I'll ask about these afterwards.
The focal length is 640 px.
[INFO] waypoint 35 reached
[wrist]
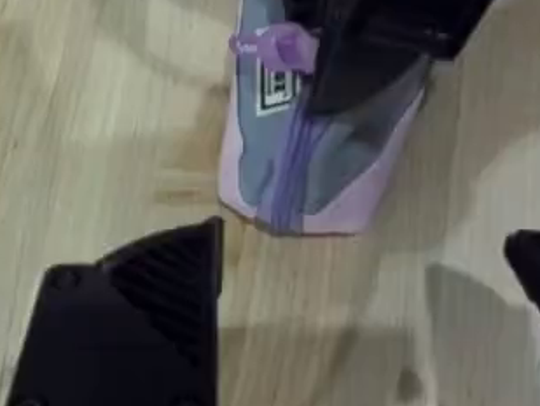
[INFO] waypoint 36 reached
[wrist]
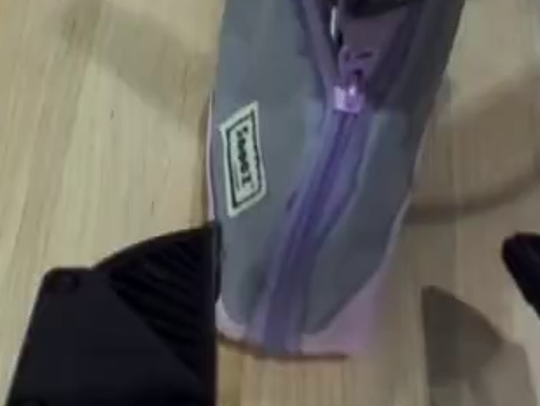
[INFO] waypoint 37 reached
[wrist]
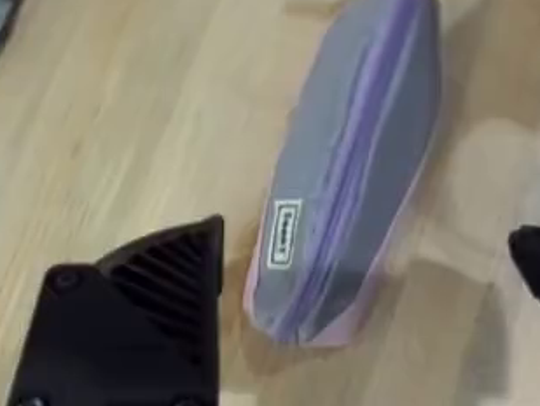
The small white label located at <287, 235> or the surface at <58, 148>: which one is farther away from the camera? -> The surface at <58, 148>, it's more distant.
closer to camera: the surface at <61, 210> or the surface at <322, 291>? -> The surface at <322, 291> is nearer the lens.
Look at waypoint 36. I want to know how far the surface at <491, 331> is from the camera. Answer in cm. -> About 28.4 cm from the camera.
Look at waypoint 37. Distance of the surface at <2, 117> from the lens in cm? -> Close to 44.2 cm.
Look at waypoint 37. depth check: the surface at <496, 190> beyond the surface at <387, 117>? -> Yes
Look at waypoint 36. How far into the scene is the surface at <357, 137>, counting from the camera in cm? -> It's about 19.4 cm away.
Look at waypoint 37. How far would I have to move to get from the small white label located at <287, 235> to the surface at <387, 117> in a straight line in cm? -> Approximately 7.9 cm.
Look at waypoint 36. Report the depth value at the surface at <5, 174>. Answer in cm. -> 29.1 cm, roughly.
